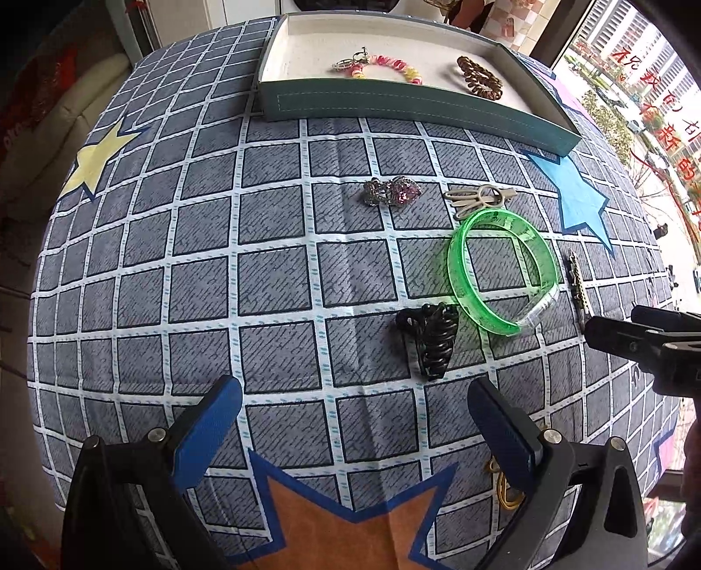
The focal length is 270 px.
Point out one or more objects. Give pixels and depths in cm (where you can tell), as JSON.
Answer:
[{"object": "green bangle", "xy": [504, 272]}, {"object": "beige clip", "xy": [480, 197], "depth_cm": 15.2}, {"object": "pink-yellow bead bracelet", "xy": [386, 61]}, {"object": "teal tray", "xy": [412, 112], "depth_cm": 16.2}, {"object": "grey checked cloth", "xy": [219, 263], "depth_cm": 13.2}, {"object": "pink-stone ring", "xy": [392, 192]}]

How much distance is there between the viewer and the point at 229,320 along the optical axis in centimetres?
12.5

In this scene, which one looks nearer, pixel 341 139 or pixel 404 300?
pixel 404 300

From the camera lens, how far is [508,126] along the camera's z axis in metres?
0.166

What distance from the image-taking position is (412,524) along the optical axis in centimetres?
10.7

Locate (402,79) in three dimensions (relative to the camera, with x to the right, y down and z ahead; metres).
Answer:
(0.044, -0.198, 0.180)

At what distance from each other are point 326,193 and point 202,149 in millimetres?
106

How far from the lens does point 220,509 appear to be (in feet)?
0.327

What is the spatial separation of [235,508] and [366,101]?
0.262 meters

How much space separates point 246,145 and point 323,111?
0.059 metres

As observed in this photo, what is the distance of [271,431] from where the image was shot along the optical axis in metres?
0.114

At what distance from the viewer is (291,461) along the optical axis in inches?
4.40

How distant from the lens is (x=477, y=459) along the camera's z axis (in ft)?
0.387

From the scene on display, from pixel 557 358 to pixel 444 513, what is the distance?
4.62 inches

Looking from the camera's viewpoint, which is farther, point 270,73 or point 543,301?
point 270,73

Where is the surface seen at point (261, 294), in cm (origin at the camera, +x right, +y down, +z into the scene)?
(-4.6, -0.3, 13.0)

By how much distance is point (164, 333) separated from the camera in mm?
120

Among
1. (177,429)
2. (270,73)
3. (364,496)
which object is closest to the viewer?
(177,429)
